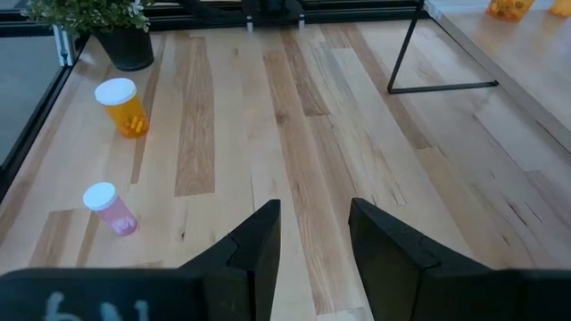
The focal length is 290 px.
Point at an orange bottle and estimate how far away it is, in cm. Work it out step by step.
Location: (116, 92)
Endpoints: (110, 79), (132, 137)
Apparent size = sqrt((132 - 110)^2 + (137 - 79)^2) = 62 px
Real size ≈ 7.6 cm
Distance = focal length * real size / apparent size = 290 * 7.6 / 62 = 35.5 cm
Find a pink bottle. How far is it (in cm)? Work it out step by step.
Location: (103, 201)
Endpoints: (102, 218), (121, 199)
Apparent size = sqrt((121 - 102)^2 + (218 - 199)^2) = 27 px
Real size ≈ 2.4 cm
Distance = focal length * real size / apparent size = 290 * 2.4 / 27 = 25.8 cm
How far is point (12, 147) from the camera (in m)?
0.363
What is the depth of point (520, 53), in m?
0.275
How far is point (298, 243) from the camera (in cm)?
29.7
